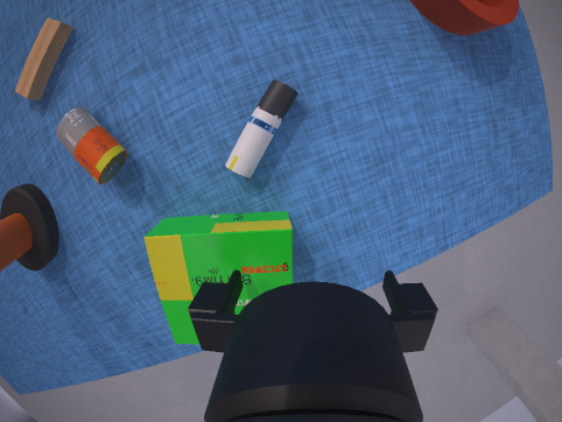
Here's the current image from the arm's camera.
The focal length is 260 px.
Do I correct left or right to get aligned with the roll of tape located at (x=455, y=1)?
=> right
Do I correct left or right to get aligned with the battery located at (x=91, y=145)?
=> left
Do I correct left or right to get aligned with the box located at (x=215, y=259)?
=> left
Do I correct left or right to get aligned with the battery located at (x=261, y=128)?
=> left
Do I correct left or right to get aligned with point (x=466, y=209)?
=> right
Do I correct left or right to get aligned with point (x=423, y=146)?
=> right
